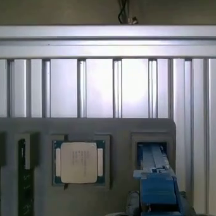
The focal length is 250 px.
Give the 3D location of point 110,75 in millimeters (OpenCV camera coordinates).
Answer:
(3, -36, 278)

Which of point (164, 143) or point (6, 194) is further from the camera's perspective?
point (6, 194)

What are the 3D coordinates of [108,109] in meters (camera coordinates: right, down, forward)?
(0.001, 0.002, 0.278)

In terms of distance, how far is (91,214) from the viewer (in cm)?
27.3

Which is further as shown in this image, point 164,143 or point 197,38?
point 197,38

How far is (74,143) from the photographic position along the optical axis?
0.853 ft

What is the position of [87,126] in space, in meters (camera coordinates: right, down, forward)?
(-0.022, 0.020, 0.272)

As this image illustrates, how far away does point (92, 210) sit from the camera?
0.272 meters

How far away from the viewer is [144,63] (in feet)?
0.900

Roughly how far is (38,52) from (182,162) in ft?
0.658

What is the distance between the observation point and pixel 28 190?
0.879 ft

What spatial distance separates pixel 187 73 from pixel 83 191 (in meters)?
0.171

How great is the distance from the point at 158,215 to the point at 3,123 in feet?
0.723

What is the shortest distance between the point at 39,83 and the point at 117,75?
0.086 metres

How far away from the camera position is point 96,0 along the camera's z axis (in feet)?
3.675

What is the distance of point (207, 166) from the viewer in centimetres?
26.7

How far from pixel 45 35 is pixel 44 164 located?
0.141 meters

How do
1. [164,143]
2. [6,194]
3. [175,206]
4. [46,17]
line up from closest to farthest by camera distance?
[175,206] < [164,143] < [6,194] < [46,17]

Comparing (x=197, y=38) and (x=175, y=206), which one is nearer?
(x=175, y=206)

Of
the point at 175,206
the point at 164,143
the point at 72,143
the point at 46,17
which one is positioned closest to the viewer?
the point at 175,206

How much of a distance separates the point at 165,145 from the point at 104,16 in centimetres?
99.3

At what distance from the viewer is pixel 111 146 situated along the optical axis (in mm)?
269

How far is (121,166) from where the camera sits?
10.55 inches
